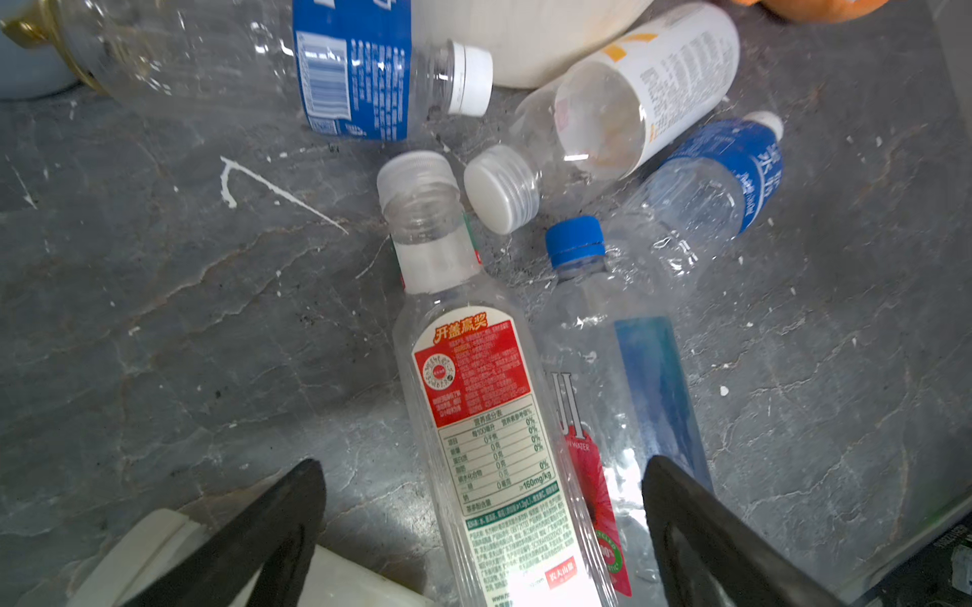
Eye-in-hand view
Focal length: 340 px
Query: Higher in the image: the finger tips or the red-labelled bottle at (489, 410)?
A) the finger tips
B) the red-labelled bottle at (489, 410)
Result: B)
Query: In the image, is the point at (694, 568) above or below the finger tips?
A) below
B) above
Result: A)
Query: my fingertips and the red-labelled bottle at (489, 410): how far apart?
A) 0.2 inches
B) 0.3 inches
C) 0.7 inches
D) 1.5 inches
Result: D)
